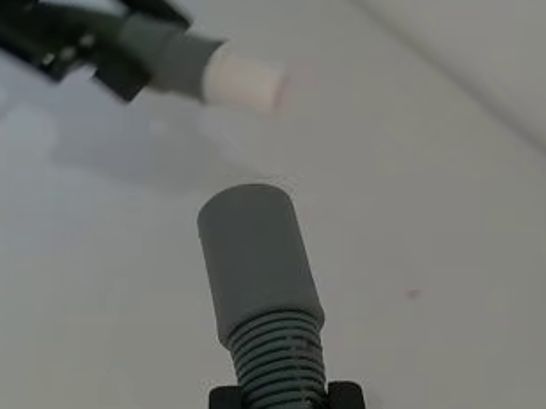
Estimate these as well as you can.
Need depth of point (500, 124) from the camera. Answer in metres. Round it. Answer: 0.46
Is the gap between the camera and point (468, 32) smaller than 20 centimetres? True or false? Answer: False
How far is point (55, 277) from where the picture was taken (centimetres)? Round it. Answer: 35
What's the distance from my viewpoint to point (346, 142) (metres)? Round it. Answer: 0.44
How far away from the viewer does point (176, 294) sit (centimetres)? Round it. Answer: 35
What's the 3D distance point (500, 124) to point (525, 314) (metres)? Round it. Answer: 0.15
